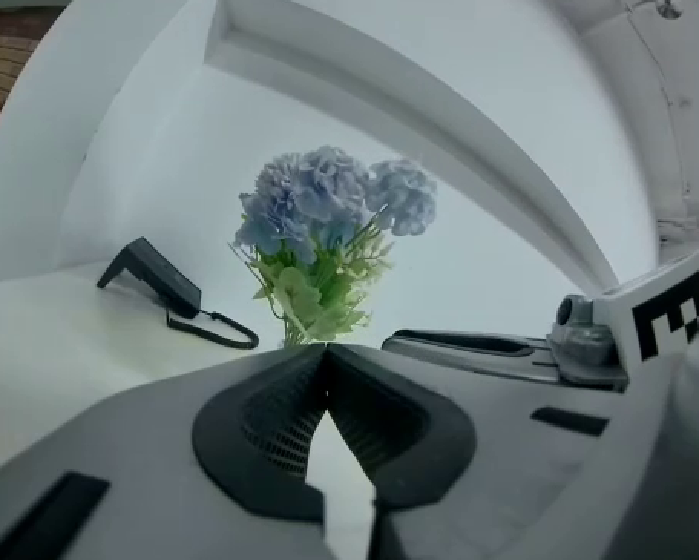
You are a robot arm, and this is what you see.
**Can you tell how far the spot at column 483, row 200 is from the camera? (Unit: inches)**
The spot at column 483, row 200 appears at a camera distance of 28.0 inches.

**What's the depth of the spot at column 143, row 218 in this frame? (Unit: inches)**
From the viewpoint of this photo, the spot at column 143, row 218 is 16.3 inches away.

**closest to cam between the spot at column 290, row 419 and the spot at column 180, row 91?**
When the spot at column 290, row 419 and the spot at column 180, row 91 are compared by distance to the camera, the closer is the spot at column 290, row 419.

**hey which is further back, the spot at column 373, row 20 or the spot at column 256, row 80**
Of the spot at column 373, row 20 and the spot at column 256, row 80, the one sitting further away is the spot at column 256, row 80.

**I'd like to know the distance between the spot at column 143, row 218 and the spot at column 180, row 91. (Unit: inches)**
The distance from the spot at column 143, row 218 to the spot at column 180, row 91 is 13.0 inches.

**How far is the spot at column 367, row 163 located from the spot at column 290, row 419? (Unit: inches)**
Measured point to point, the spot at column 367, row 163 and the spot at column 290, row 419 are 23.7 inches apart.

